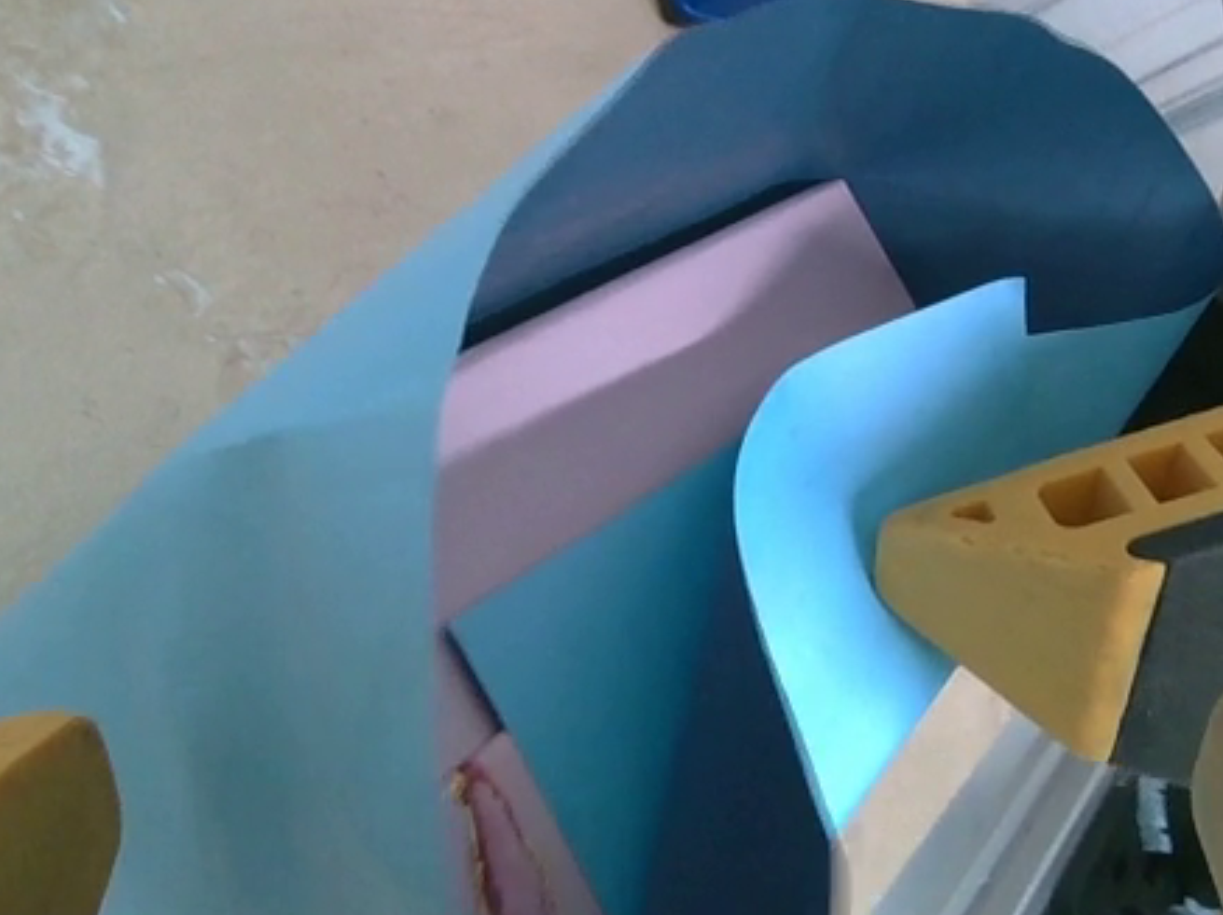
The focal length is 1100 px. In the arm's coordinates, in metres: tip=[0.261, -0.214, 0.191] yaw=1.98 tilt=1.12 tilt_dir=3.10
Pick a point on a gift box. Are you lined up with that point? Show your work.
Gift box: pixel (499, 681)
Where the gripper would land if it went straight down: (41, 844)
Offset right in the picture ≈ 0.021 m
Offset up in the picture ≈ 0.016 m
Picture right, in the arm's axes = (cos(yaw), sin(yaw)) = (cos(1.98), sin(1.98)) = (-0.398, 0.917)
Picture up, in the arm's axes = (-sin(yaw), cos(yaw)) = (-0.917, -0.398)
Move = offset right * picture right + offset up * picture up = 0.021 * (-0.398, 0.917) + 0.016 * (-0.917, -0.398) = (-0.023, 0.013) m
Target = tip + move = (0.261, -0.214) + (-0.023, 0.013) = (0.238, -0.201) m
Distance to move = sqrt((-0.023)^2 + 0.013^2) = 0.026 m
Lined up (within 0.02 m)? 0.026 >= 0.02, so no
